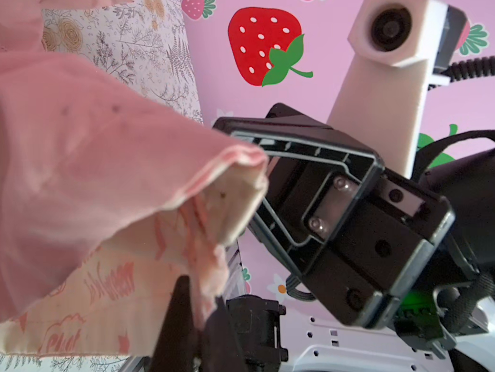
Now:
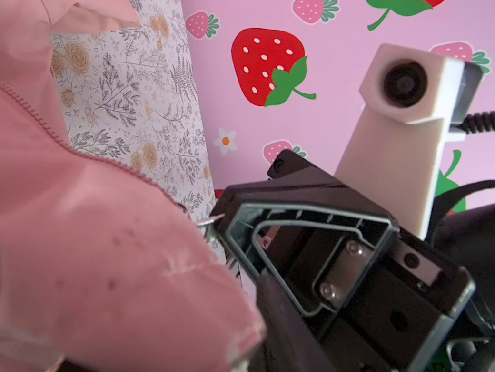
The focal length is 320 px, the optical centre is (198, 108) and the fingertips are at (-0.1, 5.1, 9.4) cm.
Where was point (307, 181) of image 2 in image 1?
[297, 122]
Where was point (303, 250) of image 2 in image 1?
[294, 188]
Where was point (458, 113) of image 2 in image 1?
[442, 57]
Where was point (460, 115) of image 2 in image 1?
[445, 60]
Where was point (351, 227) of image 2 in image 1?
[337, 161]
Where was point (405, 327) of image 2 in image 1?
[388, 253]
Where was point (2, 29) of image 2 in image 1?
out of view
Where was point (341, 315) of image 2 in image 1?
[329, 246]
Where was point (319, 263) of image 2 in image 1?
[308, 199]
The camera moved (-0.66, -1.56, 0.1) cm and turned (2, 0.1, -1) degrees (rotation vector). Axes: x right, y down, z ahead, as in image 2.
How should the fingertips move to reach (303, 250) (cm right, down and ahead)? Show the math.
In image 1: (294, 188)
Lens distortion: small, but non-square pixels can throw off triangulation
Depth by eye ≈ 15.1 cm
Right of the camera ≈ 5.0 cm
Down from the camera ≈ 6.2 cm
Offset = (right, down, depth) - fingertips = (5.0, 6.2, 15.1) - (-0.1, 5.1, 9.4) = (5.1, 1.1, 5.7) cm
Between the fingers? no
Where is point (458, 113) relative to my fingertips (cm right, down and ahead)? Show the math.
In image 1: (442, 57)
Lens distortion: small, but non-square pixels can throw off triangulation
Depth by eye ≈ 15.1 cm
Right of the camera = (x - centre x) · depth / focal length = (458 - 198) · 15.1 / 320 = 12.3 cm
Down from the camera = (y - centre y) · depth / focal length = (113 - 108) · 15.1 / 320 = 0.2 cm
Offset = (right, down, depth) - fingertips = (12.3, 0.2, 15.1) - (-0.1, 5.1, 9.4) = (12.4, -4.9, 5.7) cm
Between the fingers? no
